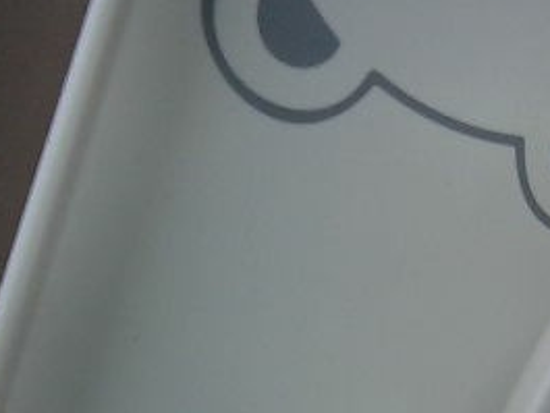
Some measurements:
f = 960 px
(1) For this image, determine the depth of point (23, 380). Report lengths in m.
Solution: 0.166 m.
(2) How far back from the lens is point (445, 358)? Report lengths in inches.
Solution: 7.7 in.
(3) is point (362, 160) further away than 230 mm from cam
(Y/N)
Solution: N.
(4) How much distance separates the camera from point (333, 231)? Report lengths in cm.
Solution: 18.4 cm.
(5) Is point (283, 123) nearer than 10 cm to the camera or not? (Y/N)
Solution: N.
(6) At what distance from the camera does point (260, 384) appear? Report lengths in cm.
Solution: 18.2 cm.
